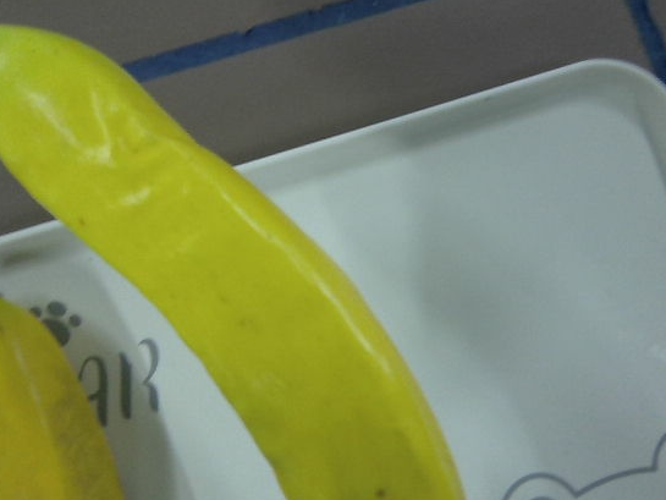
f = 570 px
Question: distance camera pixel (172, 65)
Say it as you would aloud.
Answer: two hundred thirty-four millimetres

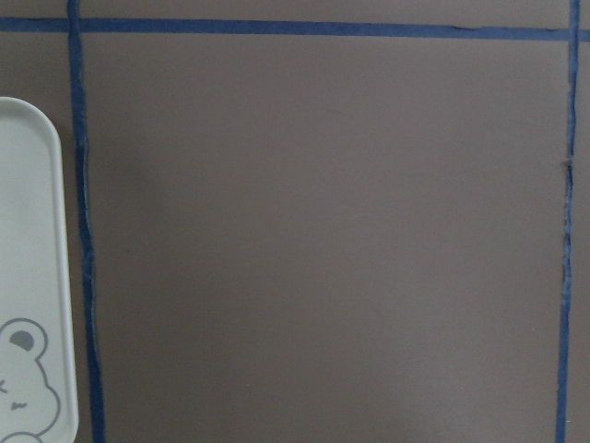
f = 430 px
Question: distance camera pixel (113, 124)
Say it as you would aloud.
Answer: three hundred thirteen millimetres

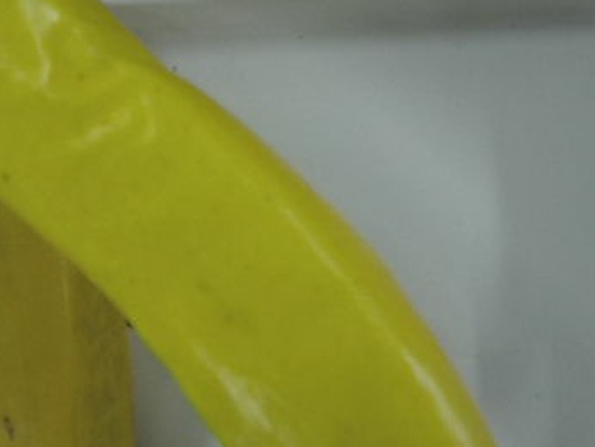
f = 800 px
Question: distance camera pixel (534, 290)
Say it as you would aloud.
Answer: two hundred five millimetres

